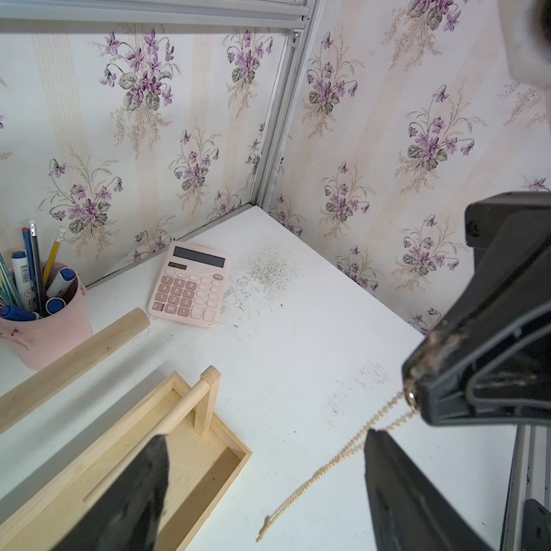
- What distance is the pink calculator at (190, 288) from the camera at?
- It's about 560 mm away.
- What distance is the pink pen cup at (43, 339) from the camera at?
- It's about 382 mm away.
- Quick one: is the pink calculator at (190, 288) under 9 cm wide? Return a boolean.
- False
